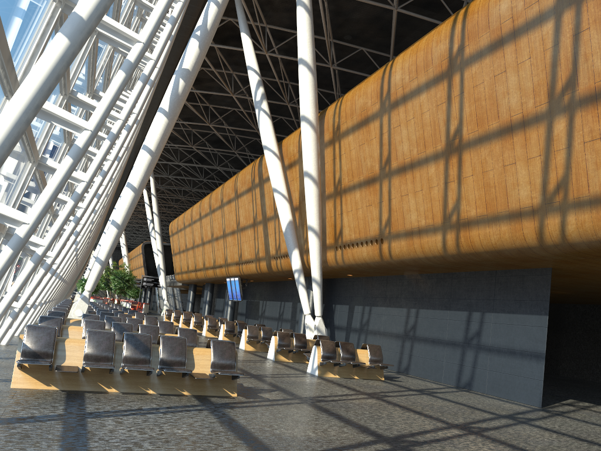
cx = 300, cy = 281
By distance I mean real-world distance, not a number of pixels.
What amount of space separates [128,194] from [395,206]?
7.43 m

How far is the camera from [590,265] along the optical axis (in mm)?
10333

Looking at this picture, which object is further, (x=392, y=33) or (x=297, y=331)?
(x=392, y=33)

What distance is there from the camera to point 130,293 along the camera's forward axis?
55.4 metres

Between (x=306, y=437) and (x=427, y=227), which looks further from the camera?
(x=427, y=227)

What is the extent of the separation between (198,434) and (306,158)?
39.7 feet

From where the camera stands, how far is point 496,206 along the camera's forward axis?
404 inches

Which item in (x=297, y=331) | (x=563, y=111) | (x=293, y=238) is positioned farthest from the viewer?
(x=297, y=331)

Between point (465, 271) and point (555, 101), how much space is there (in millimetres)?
5656

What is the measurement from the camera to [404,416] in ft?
27.2

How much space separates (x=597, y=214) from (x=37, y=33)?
814 cm

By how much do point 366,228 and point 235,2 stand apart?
38.9 feet

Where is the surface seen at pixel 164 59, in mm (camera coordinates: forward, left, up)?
(10919, 2867, 4697)

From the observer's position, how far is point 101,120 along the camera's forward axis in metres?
5.33

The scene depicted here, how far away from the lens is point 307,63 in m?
15.7

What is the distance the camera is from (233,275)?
92.2 feet

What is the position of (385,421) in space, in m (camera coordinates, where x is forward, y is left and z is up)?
(7.65, -1.25, -2.06)

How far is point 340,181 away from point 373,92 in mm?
3000

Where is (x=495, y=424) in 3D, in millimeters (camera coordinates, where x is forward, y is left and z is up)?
(8427, -3169, -2320)

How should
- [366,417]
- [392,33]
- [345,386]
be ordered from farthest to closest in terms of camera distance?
1. [392,33]
2. [345,386]
3. [366,417]

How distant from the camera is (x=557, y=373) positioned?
2300cm

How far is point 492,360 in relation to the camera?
41.0 ft

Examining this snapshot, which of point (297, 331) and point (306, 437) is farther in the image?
point (297, 331)
